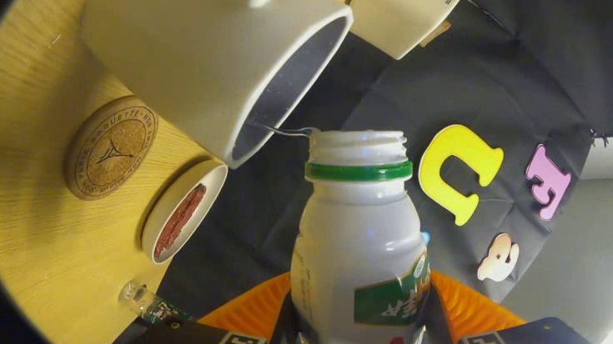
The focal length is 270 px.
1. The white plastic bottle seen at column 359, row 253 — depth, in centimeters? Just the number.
8.6
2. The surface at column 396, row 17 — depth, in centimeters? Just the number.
38.1
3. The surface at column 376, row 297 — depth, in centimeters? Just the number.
8.4
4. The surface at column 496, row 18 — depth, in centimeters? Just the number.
72.1
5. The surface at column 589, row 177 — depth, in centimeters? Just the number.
105.1
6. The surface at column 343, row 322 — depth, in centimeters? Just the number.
8.7
